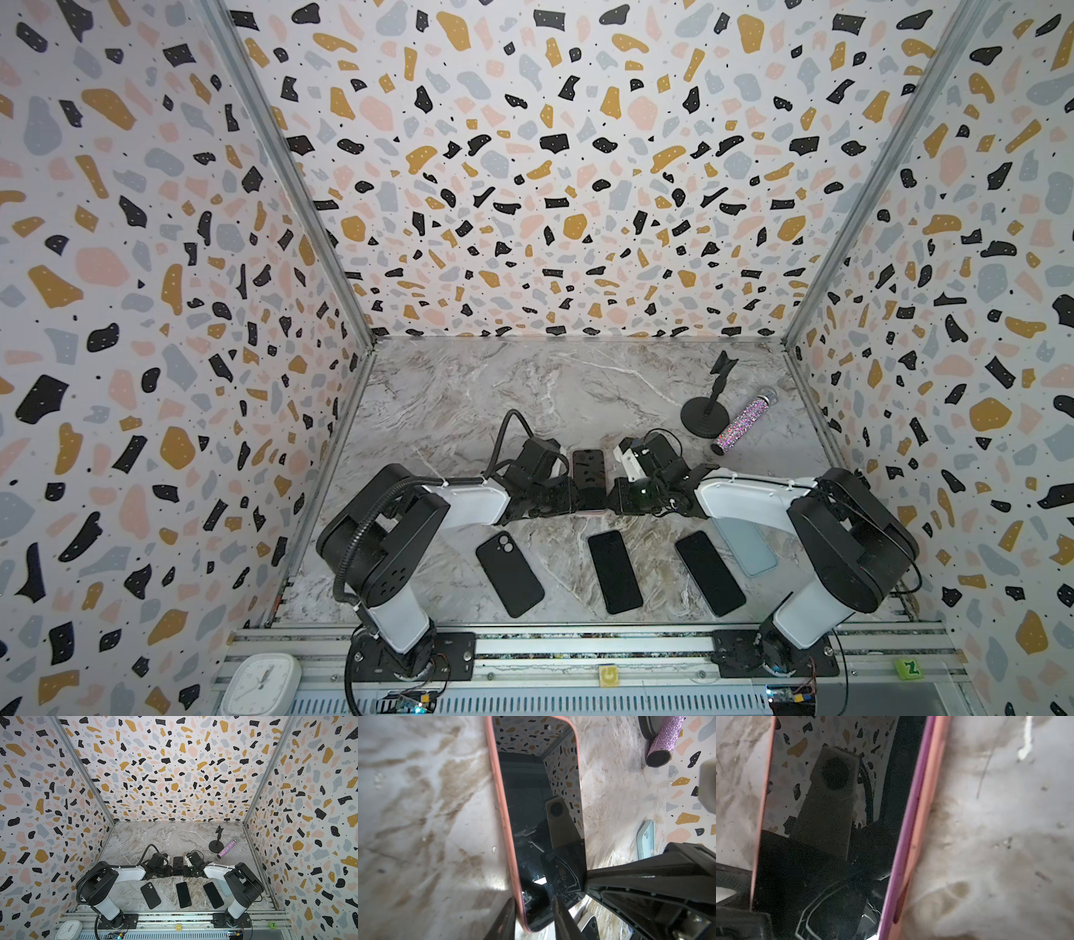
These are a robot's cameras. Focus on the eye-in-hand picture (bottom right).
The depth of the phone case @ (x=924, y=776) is 85 mm.
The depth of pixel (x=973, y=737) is 90 mm.
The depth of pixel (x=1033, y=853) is 84 mm.
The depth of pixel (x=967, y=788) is 91 mm.
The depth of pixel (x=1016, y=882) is 86 mm.
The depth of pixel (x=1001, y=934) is 88 mm.
